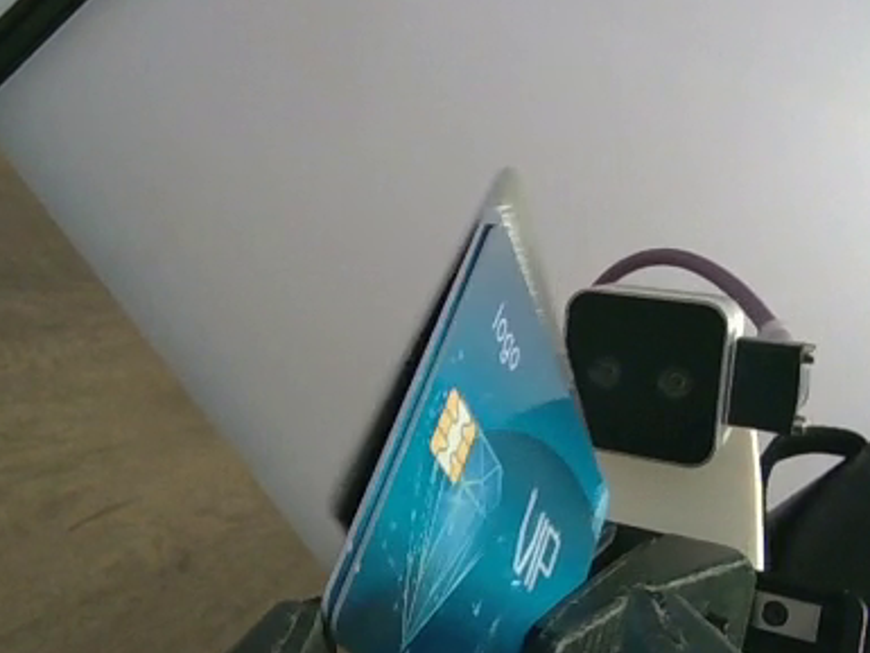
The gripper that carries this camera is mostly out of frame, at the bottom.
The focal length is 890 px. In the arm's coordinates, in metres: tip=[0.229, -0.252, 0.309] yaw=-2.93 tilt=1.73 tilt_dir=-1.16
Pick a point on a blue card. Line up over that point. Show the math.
Blue card: at (482, 505)
Going straight down, the gripper lands: below the image
Error right in the image ≈ -0.004 m
Error up in the image ≈ 0.025 m
Image right, in the arm's axes = (cos(yaw), sin(yaw)) = (cos(-2.93), sin(-2.93)) = (-0.978, -0.210)
Image up, in the arm's axes = (-sin(yaw), cos(yaw)) = (0.210, -0.978)
Move = error right × image right + error up × image up = -0.004 × (-0.978, -0.210) + 0.025 × (0.210, -0.978) = (0.009, -0.024) m
Goal = tip + move = (0.229, -0.252) + (0.009, -0.024) = (0.238, -0.276) m
Length of the move = √(0.009² + (-0.024)²) = 0.026 m
Lined up before the move (within 0.02 m)? 0.026 ≥ 0.02, so no
